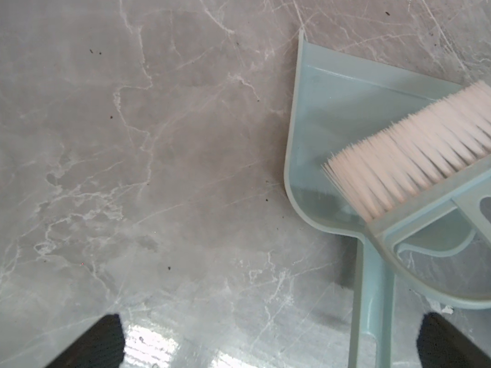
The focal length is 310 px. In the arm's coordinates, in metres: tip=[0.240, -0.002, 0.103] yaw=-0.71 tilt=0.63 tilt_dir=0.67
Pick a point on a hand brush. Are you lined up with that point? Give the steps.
Hand brush: pixel (434, 143)
Going straight down, the gripper lands at: (248, 270)
Gap right in the picture: about 0.094 m
Gap up in the picture: about 0.065 m
Picture right, in the arm's axes = (cos(yaw), sin(yaw)) = (cos(-0.71), sin(-0.71)) = (0.758, -0.652)
Picture up, in the arm's axes = (-sin(yaw), cos(yaw)) = (0.652, 0.758)
Move = gap right * picture right + gap up * picture up = 0.094 * (0.758, -0.652) + 0.065 * (0.652, 0.758) = (0.114, -0.012) m
Goal = tip + move = (0.240, -0.002) + (0.114, -0.012) = (0.354, -0.014) m
Distance to move = sqrt(0.114^2 + (-0.012)^2) = 0.115 m
Lined up (within 0.02 m)? 0.115 >= 0.02, so no
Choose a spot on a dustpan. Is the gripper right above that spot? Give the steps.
Dustpan: pixel (329, 110)
Going straight down, the gripper lands at: (248, 270)
Gap right in the picture: about 0.053 m
Gap up in the picture: about 0.095 m
Picture right, in the arm's axes = (cos(yaw), sin(yaw)) = (cos(-0.71), sin(-0.71)) = (0.758, -0.652)
Picture up, in the arm's axes = (-sin(yaw), cos(yaw)) = (0.652, 0.758)
Move = gap right * picture right + gap up * picture up = 0.053 * (0.758, -0.652) + 0.095 * (0.652, 0.758) = (0.102, 0.037) m
Goal = tip + move = (0.240, -0.002) + (0.102, 0.037) = (0.342, 0.035) m
Distance to move = sqrt(0.102^2 + 0.037^2) = 0.109 m
Lined up (within 0.02 m)? 0.109 >= 0.02, so no
